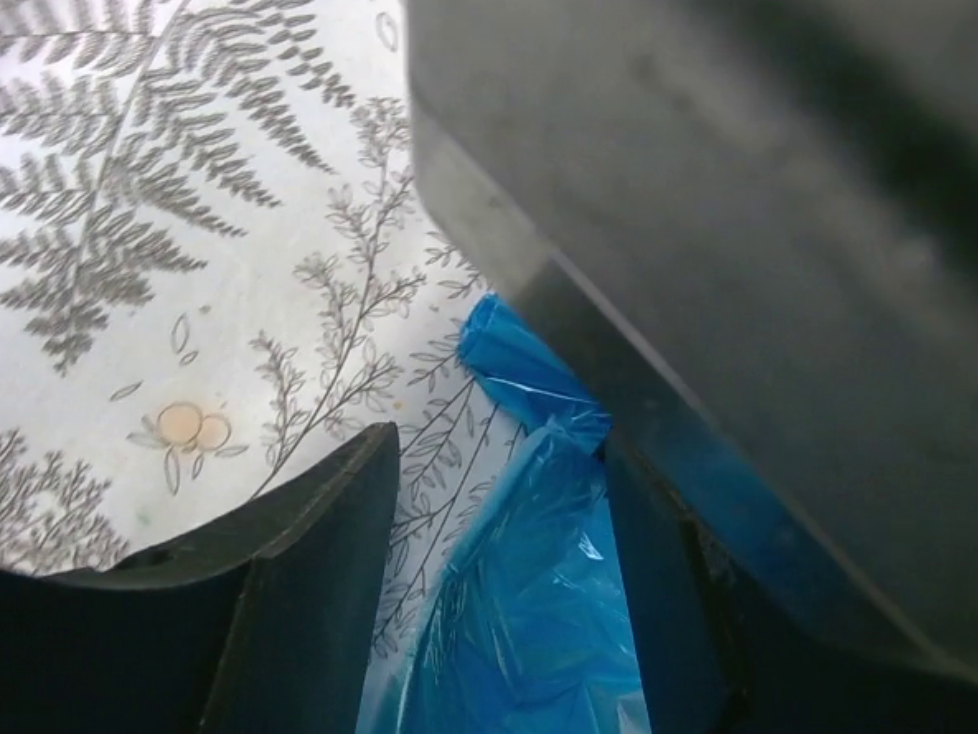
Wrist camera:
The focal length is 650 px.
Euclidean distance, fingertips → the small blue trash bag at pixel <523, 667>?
The gap is 0.050 m.
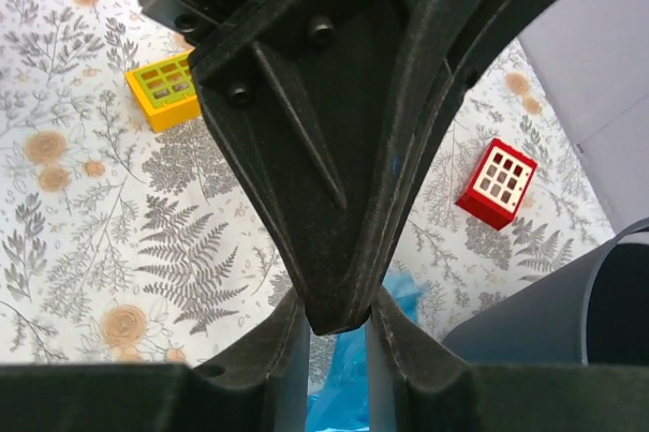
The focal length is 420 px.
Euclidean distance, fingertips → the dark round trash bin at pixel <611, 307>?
The gap is 0.317 m.
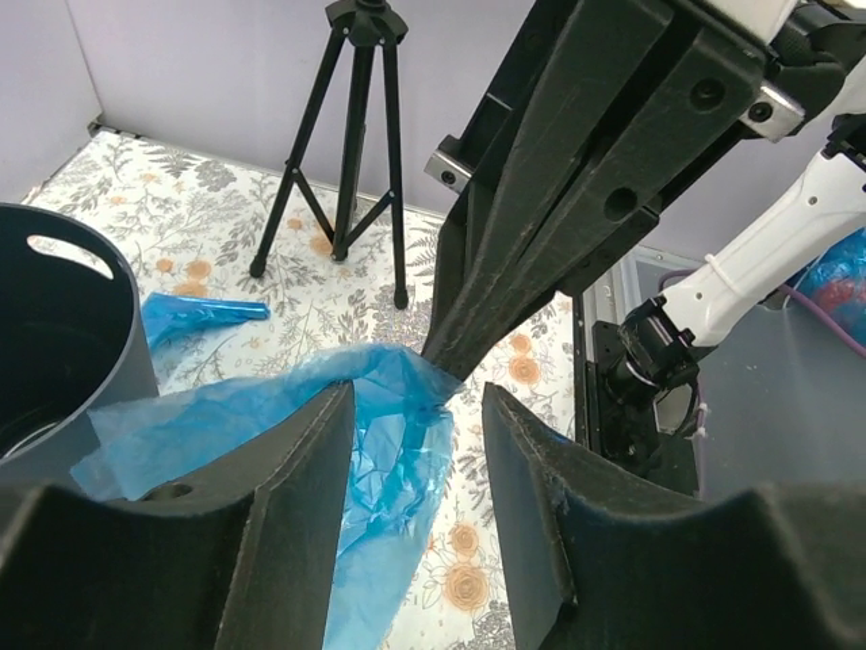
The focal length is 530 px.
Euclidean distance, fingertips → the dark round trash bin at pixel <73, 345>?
The gap is 0.395 m.
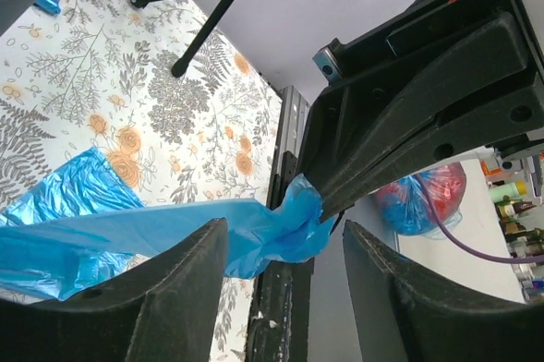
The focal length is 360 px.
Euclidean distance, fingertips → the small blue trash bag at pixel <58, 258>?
The gap is 0.268 m.
